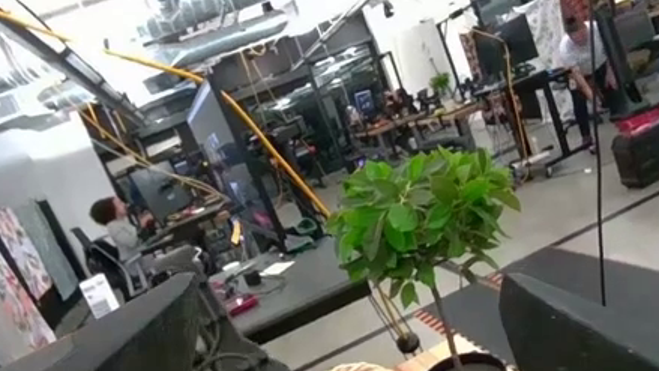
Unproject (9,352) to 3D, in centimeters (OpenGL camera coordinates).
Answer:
(-261.4, -135.9, -376.0)

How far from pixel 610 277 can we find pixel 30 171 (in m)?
5.38

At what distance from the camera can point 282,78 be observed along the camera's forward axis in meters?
5.72

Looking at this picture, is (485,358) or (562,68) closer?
(485,358)

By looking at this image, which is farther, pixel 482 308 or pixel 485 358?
pixel 482 308

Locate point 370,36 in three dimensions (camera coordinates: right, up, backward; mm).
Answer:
(460, 1711, -5682)

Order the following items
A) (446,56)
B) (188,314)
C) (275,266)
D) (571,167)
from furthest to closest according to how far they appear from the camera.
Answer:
(446,56), (571,167), (275,266), (188,314)

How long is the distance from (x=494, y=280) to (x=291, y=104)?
11.105 feet

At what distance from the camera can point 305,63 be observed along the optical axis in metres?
5.72

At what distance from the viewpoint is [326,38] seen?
571.4 centimetres

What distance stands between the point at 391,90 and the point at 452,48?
804 mm

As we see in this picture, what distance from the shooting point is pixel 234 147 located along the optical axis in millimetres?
1120

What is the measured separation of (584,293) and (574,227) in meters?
1.02

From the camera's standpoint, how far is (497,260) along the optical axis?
3.39 m

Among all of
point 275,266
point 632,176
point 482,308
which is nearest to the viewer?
point 275,266

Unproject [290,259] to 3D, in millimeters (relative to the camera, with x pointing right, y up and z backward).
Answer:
(-118, -220, -1434)

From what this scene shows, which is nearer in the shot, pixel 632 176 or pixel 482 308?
pixel 482 308

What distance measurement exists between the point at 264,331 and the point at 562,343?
3.265ft

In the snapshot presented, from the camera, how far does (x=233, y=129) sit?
3.495 feet

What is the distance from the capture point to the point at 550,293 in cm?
9.2

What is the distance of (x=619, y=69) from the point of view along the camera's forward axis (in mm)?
4396

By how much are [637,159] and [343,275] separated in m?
3.41

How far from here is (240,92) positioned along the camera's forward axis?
18.777ft
